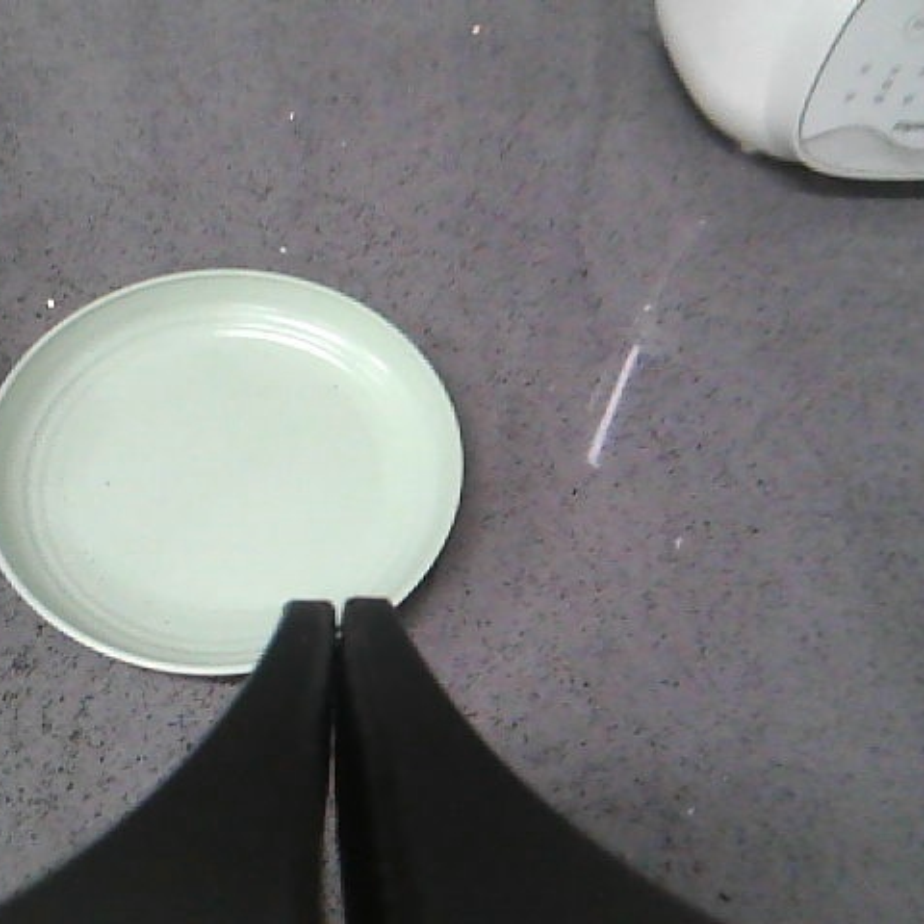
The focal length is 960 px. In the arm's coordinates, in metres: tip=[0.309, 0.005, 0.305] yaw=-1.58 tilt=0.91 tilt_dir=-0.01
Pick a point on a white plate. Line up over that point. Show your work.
White plate: at (222, 447)
Going straight down, the gripper lands at: (314, 891)
Offset right in the image ≈ -0.045 m
Offset up in the image ≈ 0.174 m
Image right, in the arm's axes = (cos(yaw), sin(yaw)) = (cos(-1.58), sin(-1.58)) = (-0.009, -1.000)
Image up, in the arm's axes = (-sin(yaw), cos(yaw)) = (1.000, -0.009)
Move = offset right × image right + offset up × image up = -0.045 × (-0.009, -1.000) + 0.174 × (1.000, -0.009) = (0.174, 0.043) m
Target = tip + move = (0.309, 0.005) + (0.174, 0.043) = (0.483, 0.048) m
Length of the move = √(0.174² + 0.043²) = 0.179 m
Lined up before the move (within 0.02 m)? 0.179 ≥ 0.02, so no
